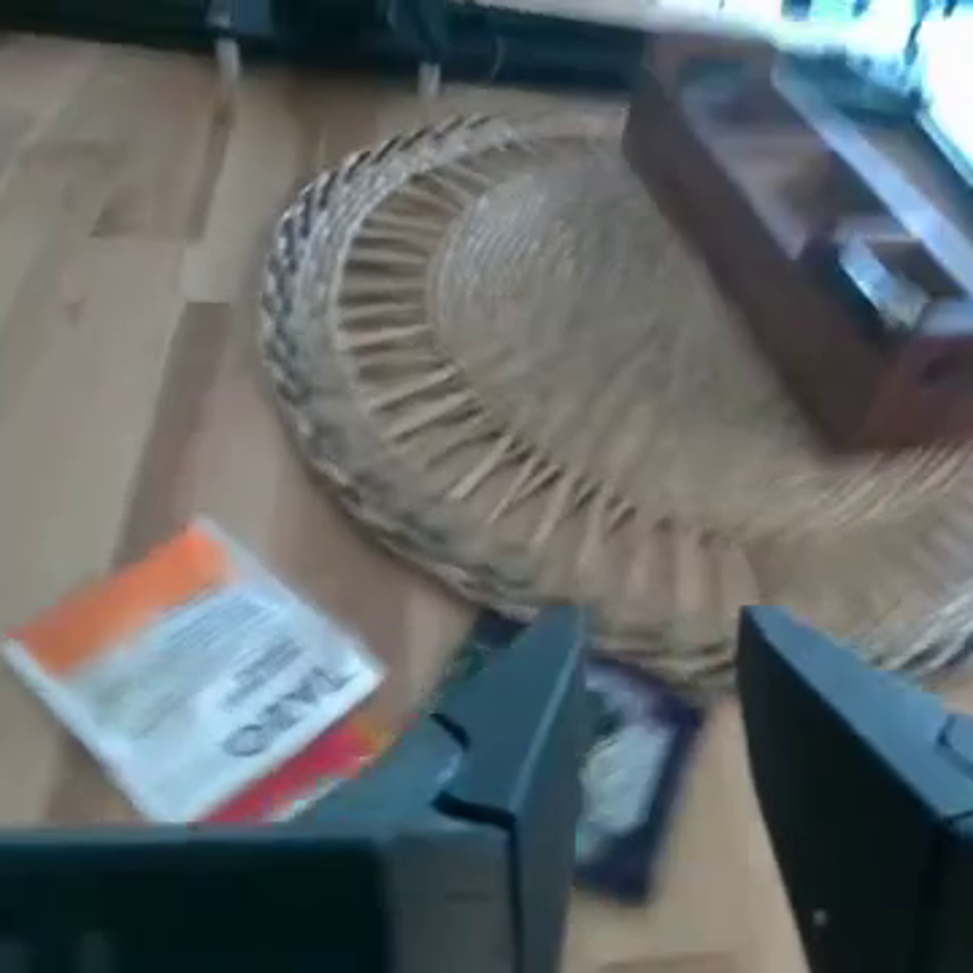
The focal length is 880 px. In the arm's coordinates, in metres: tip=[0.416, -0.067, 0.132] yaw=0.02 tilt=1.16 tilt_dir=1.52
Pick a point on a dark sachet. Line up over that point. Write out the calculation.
Dark sachet: pixel (617, 758)
Going straight down, the gripper lands: below the image
Error right in the image ≈ 0.016 m
Error up in the image ≈ 0.057 m
Image right, in the arm's axes = (cos(yaw), sin(yaw)) = (cos(0.02), sin(0.02)) = (1.000, 0.020)
Image up, in the arm's axes = (-sin(yaw), cos(yaw)) = (-0.020, 1.000)
Move = error right × image right + error up × image up = 0.016 × (1.000, 0.020) + 0.057 × (-0.020, 1.000) = (0.015, 0.057) m
Target = tip + move = (0.416, -0.067) + (0.015, 0.057) = (0.431, -0.010) m
Length of the move = √(0.015² + 0.057²) = 0.059 m
Lined up to begin with (within 0.02 m)? 0.059 ≥ 0.02, so no
